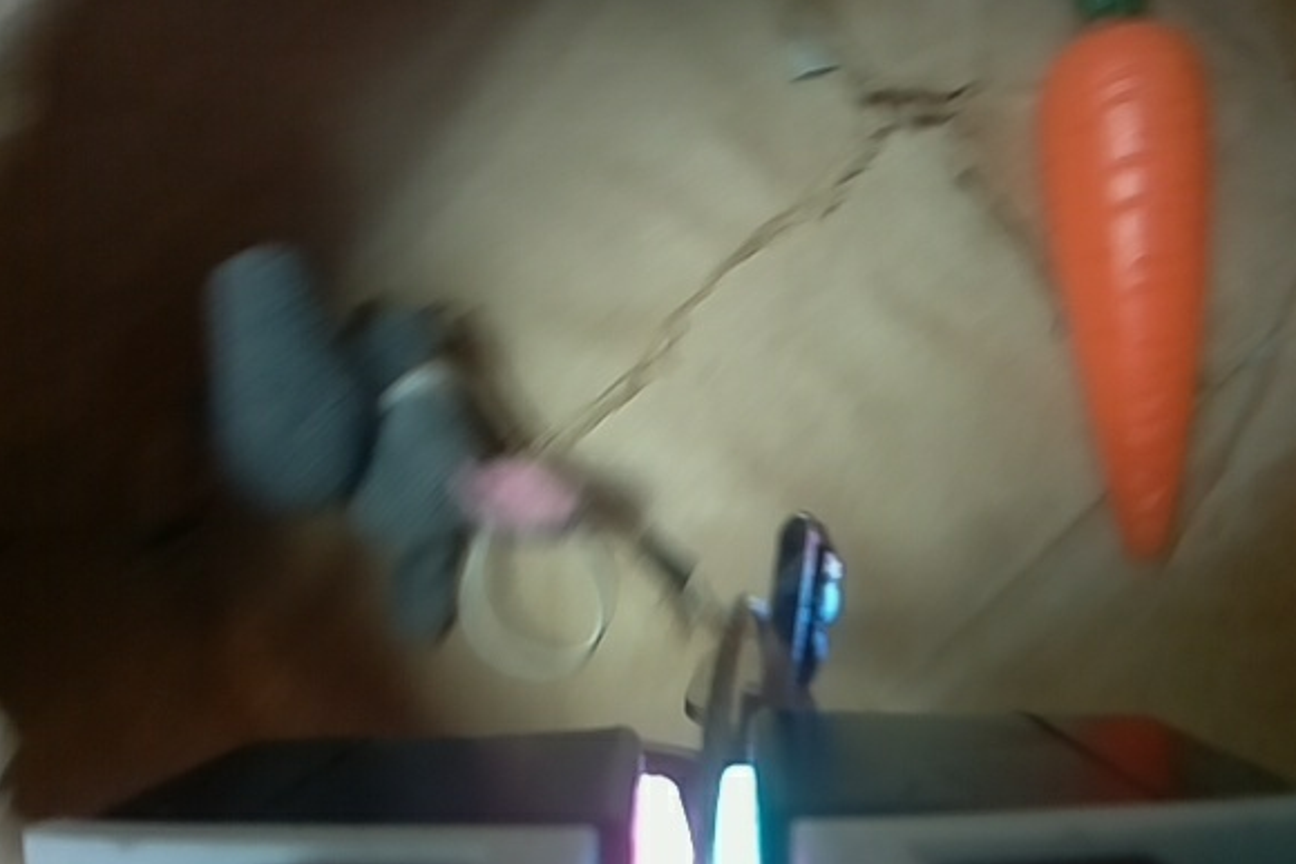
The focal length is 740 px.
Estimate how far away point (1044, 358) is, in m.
0.148
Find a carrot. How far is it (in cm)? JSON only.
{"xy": [1129, 266], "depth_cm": 12.6}
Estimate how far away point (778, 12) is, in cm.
15.3
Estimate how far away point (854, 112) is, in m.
0.153
